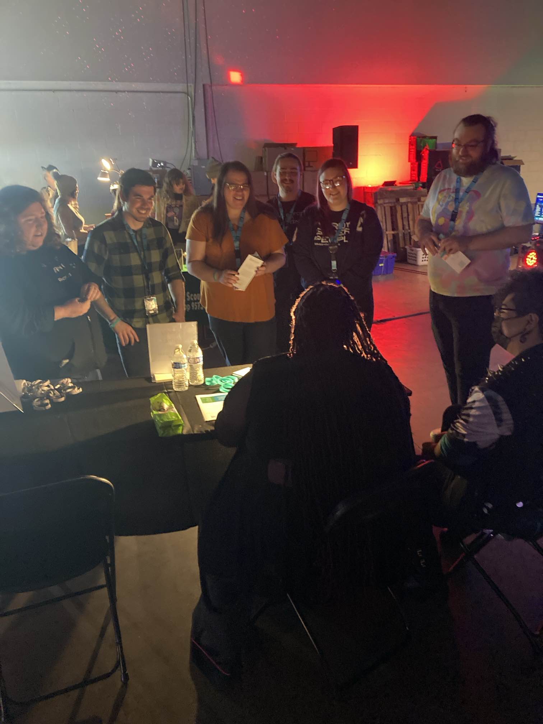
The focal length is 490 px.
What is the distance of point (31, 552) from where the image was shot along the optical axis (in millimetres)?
1395

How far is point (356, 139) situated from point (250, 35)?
2.37 metres

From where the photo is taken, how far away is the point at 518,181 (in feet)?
7.39

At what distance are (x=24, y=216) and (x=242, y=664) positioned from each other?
74.9 inches

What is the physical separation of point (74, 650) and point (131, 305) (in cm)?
155

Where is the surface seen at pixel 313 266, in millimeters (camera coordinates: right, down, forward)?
(248, -566, 2891)

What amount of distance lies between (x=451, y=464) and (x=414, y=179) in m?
7.86

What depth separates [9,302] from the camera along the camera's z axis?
6.64ft

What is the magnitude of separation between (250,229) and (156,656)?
1967 millimetres

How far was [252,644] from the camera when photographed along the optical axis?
5.14 feet

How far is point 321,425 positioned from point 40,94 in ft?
23.3

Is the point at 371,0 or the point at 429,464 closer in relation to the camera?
the point at 429,464

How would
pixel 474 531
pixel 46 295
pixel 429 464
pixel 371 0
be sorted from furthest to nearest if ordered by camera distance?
pixel 371 0
pixel 46 295
pixel 474 531
pixel 429 464

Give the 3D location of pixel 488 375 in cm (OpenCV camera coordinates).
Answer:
(67, 4, 150)

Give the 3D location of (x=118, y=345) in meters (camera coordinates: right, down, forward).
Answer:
(-0.78, -0.08, 2.49)

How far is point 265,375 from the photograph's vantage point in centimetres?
121

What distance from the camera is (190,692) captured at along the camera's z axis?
1.47 metres

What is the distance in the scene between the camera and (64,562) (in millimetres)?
1408

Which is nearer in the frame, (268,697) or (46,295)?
(268,697)

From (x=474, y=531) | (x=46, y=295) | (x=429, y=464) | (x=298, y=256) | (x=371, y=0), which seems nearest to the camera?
(x=429, y=464)

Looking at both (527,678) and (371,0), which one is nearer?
(527,678)

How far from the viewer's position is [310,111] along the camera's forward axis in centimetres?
748

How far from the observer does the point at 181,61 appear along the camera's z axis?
20.2 feet
